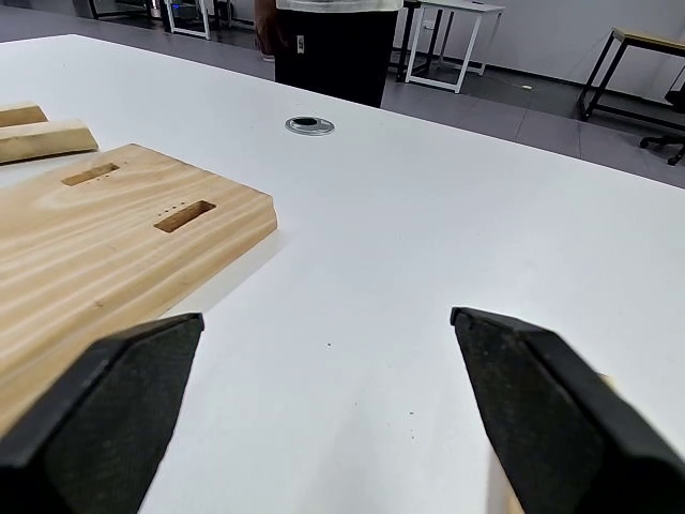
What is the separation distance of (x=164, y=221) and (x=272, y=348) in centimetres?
9.8

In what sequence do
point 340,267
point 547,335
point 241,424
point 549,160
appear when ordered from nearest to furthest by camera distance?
point 547,335, point 241,424, point 340,267, point 549,160

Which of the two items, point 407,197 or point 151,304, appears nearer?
point 151,304

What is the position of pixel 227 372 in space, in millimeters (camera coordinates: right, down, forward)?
(-51, 43, 151)

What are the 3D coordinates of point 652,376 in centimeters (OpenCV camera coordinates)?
(16.3, 5.0, 16.6)

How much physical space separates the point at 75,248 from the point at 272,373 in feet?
0.383

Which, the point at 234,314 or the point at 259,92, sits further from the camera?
the point at 259,92

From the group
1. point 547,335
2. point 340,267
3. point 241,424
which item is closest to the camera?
point 547,335

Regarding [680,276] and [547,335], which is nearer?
[547,335]

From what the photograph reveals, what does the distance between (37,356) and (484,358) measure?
0.159 metres

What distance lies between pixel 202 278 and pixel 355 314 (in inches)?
3.52

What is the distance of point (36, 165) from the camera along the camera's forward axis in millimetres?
272

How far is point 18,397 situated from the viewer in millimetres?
122

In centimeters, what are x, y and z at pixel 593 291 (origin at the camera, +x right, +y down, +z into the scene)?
(16.3, 0.8, 20.7)

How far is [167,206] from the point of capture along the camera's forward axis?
0.196 metres

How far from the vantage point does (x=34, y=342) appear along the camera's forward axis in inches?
4.88

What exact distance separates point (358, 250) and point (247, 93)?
1.095 ft

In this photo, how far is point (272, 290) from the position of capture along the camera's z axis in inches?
7.41

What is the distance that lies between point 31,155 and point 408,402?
1.173ft

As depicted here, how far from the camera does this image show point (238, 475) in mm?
121

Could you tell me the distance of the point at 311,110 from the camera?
0.403 metres

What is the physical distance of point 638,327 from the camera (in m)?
0.189

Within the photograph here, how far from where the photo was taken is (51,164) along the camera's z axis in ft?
0.900
